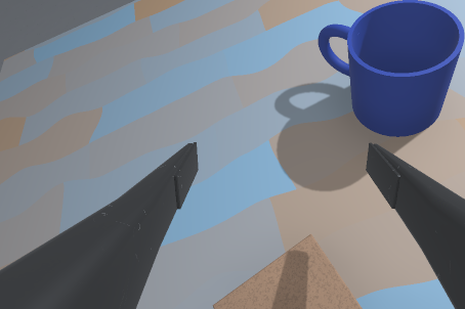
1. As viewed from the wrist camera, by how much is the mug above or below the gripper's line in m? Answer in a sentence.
In the gripper frame, the vertical correction needed to align with the mug is 0.045 m up.
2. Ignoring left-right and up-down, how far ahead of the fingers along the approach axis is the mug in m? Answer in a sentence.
In the pointing direction, the distance still to close between the jaws and the mug is 0.121 m.
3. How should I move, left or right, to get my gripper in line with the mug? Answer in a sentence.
With the gripper as reference, the mug sits to the right.
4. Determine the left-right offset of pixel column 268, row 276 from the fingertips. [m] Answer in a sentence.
Lining my fingers up with pixel column 268, row 276 takes a sideways move of 0.008 m to the left.
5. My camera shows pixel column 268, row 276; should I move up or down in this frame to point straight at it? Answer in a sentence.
As shown by the wrist cam, the gripper reaches pixel column 268, row 276 in aim by moving down.
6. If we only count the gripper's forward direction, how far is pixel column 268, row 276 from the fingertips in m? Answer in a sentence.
Measured along the approach axis, the fingertips are short of pixel column 268, row 276 by 0.006 m.
